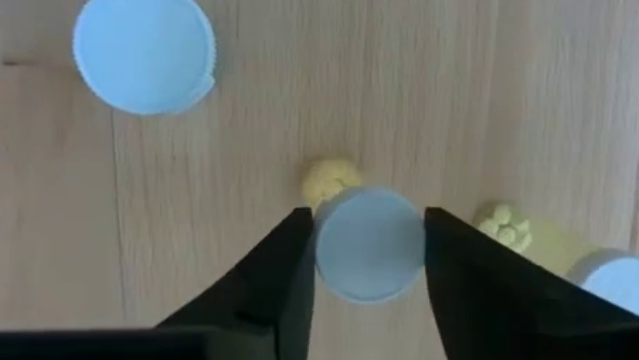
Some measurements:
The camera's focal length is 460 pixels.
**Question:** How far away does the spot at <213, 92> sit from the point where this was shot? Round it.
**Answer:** It's 0.15 metres away.

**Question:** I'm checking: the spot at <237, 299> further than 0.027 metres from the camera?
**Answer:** Yep.

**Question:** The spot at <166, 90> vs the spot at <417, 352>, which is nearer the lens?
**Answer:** That would be the spot at <166, 90>.

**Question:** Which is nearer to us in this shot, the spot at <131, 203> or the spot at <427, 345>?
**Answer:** I'd say the spot at <131, 203>.

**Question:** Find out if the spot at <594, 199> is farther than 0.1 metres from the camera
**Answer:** Yep.

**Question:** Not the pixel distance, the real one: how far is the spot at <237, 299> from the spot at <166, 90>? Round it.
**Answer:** I'd say 0.05 metres.

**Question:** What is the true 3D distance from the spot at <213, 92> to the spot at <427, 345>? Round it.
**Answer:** Close to 0.12 metres.

